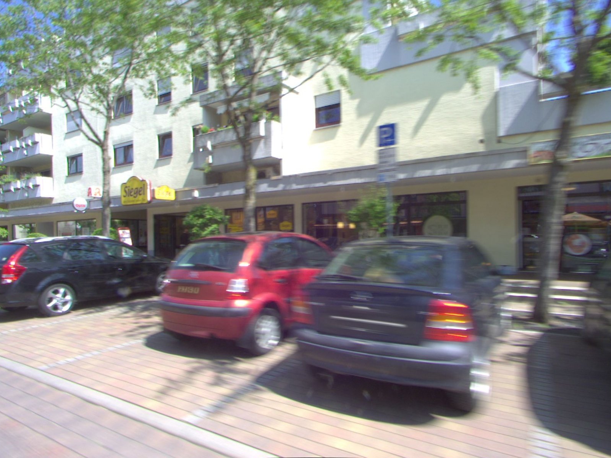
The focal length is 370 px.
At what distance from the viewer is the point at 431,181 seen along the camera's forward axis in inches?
442

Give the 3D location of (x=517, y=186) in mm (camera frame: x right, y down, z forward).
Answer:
(6144, -1181, 10767)

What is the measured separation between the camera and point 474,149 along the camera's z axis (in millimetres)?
11388

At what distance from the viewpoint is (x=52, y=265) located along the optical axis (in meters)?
7.38

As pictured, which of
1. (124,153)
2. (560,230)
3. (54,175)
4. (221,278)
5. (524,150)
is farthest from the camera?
(54,175)

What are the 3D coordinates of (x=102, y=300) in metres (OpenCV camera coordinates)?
(-4.96, 1.67, 9.22)

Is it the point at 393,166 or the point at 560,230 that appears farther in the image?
the point at 393,166

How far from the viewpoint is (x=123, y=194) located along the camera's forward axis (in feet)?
57.1

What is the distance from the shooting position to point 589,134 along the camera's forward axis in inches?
390

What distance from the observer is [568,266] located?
10.1 m

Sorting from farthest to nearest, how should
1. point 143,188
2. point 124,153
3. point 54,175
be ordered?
point 54,175 > point 124,153 > point 143,188

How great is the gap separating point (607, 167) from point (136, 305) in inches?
463

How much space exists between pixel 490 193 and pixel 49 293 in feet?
37.4

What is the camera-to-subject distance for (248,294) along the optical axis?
447 cm

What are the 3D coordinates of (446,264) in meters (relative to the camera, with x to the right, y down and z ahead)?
(1.21, 0.29, 3.17)

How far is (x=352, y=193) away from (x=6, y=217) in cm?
2623

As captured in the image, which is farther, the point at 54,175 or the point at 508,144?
the point at 54,175

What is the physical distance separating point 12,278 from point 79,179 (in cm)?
1966

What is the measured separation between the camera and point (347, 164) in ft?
45.1

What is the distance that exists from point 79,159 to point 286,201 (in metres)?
16.7

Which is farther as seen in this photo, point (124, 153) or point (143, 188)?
point (124, 153)

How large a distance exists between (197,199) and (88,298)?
7515 mm

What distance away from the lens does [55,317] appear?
729 centimetres
